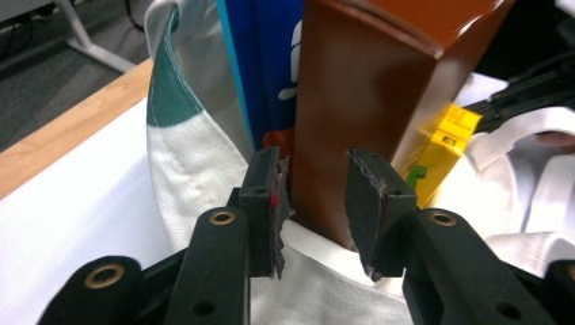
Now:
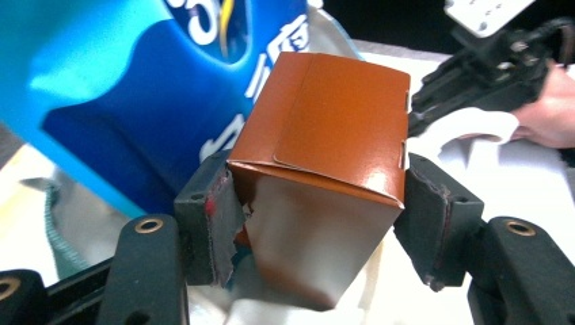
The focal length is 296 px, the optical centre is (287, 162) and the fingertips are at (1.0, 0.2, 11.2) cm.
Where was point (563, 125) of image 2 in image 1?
out of view
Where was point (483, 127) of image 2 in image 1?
[567, 125]
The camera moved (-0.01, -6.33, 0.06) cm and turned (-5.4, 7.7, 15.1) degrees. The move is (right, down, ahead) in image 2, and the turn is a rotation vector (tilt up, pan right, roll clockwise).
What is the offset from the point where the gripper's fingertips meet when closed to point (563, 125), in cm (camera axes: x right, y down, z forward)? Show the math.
Match in image 1: out of view, so can't triangulate
Estimated depth ≈ 25.1 cm
Right of the camera ≈ 23.7 cm
Down from the camera ≈ -3.2 cm
From the fingertips = (right, down, depth) - fingertips = (23.7, -3.2, 25.1) - (1.0, 0.2, 11.2) = (22.7, -3.4, 13.9) cm
Between the fingers? no
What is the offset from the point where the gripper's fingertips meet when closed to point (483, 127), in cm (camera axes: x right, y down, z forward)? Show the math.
Match in image 1: (567, 125)
Lens distortion: small
With the camera's turn undone = (567, 125) rotated by (5.4, -7.7, -15.1) degrees = (486, 40)
Shift in y = 40 - 127 = -87 px
Pixels from centre = 40 - 162 = -122 px
Depth = (focal length * move down - pixels from centre * move ahead) / shift = (296 * (-6.33) - (-122) * 0.06) / (-87) = (-1873.68 - (-7.32)) / (-87) = -1866.36 / (-87) = 21.5 cm
Right of the camera = (x - centre x) * depth / focal length = (483 - 287) * 21.5 / 296 = 14.2 cm
Down from the camera = (y - centre y) * depth / focal length = (127 - 162) * 21.5 / 296 = -2.5 cm
From the fingertips = (right, down, depth) - fingertips = (14.2, -2.5, 21.5) - (1.0, 0.2, 11.2) = (13.2, -2.7, 10.3) cm
Between the fingers? no
